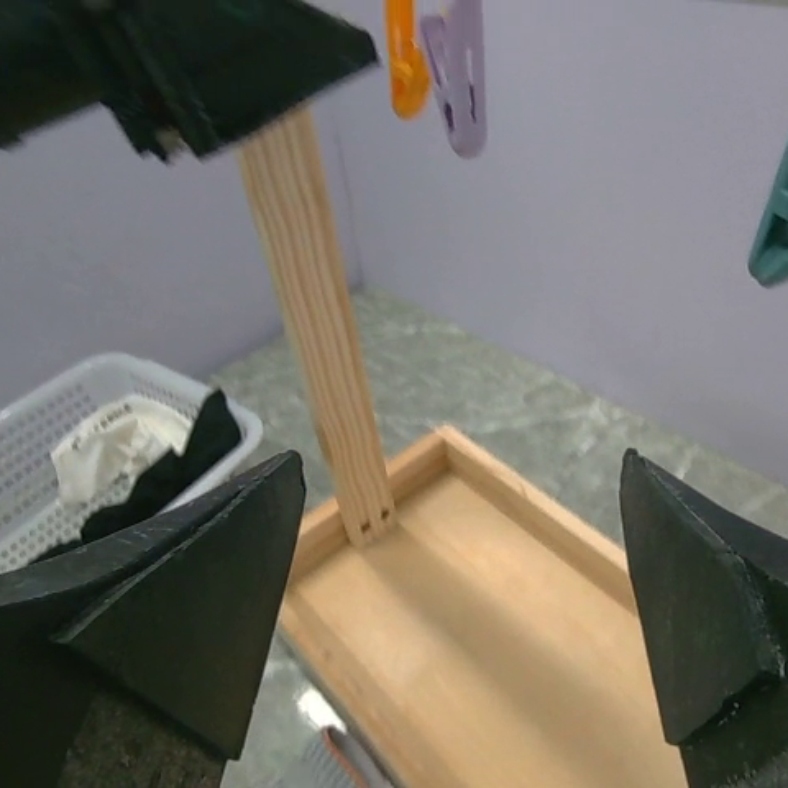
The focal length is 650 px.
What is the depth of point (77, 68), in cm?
21.3
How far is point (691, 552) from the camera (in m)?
0.097
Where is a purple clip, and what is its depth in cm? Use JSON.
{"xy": [452, 36], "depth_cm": 24.3}
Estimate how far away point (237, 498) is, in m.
0.114
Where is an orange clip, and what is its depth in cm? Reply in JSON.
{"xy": [407, 66], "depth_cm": 29.1}
